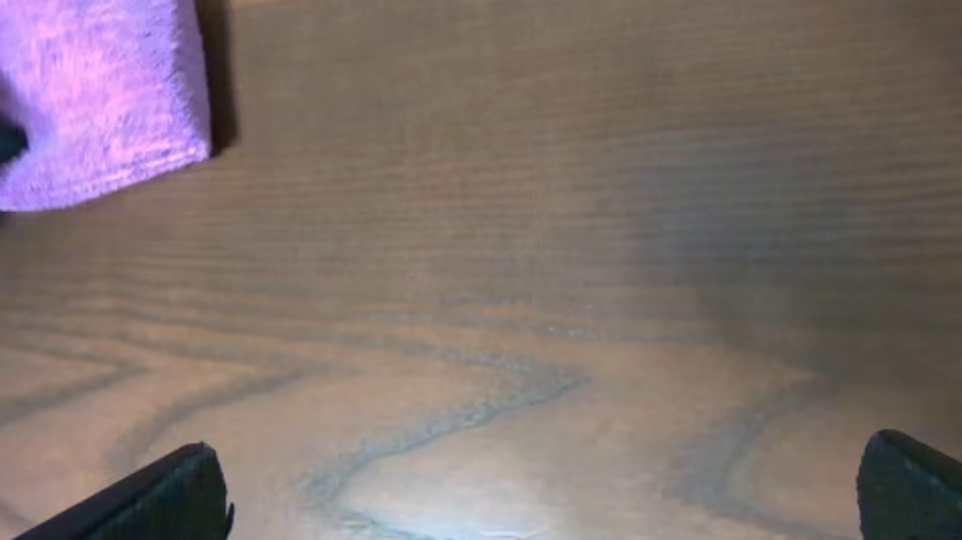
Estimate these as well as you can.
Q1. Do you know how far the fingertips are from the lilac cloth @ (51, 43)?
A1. 12.9 inches

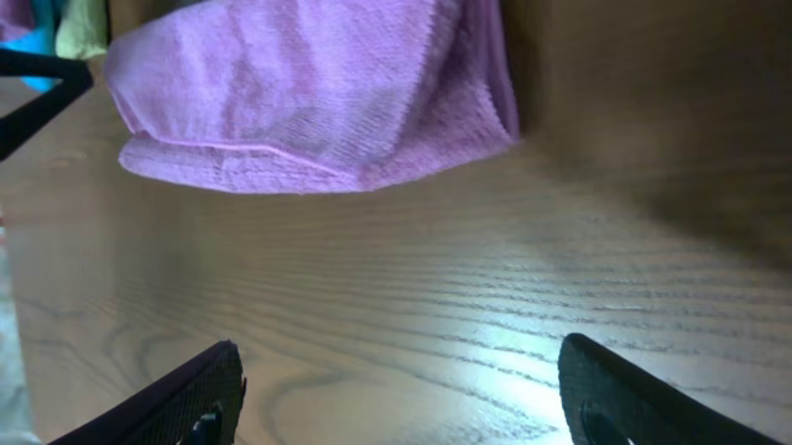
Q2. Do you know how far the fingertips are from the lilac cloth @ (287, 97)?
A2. 6.1 inches

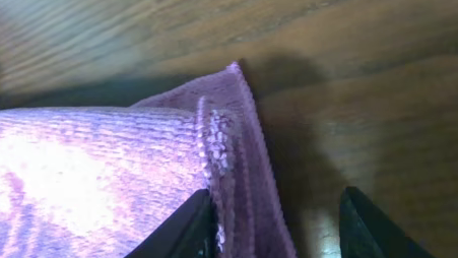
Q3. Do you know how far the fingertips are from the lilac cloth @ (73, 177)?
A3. 4.0 inches

